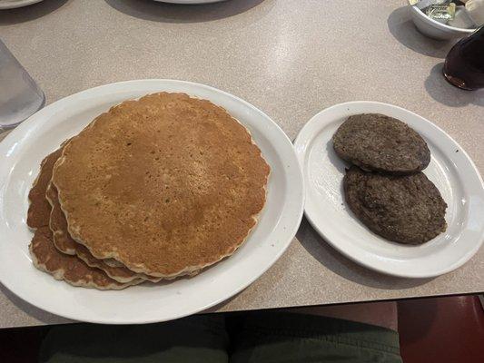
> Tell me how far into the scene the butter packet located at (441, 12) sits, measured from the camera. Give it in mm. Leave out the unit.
644
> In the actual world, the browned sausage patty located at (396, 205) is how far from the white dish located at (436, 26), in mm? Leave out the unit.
305
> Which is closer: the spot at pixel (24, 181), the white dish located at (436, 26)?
spot at pixel (24, 181)
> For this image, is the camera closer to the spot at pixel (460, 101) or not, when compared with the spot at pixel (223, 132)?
nope
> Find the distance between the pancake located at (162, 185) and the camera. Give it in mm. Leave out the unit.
413
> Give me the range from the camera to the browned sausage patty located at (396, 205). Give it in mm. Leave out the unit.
456
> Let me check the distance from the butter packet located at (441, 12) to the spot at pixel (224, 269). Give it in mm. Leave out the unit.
481
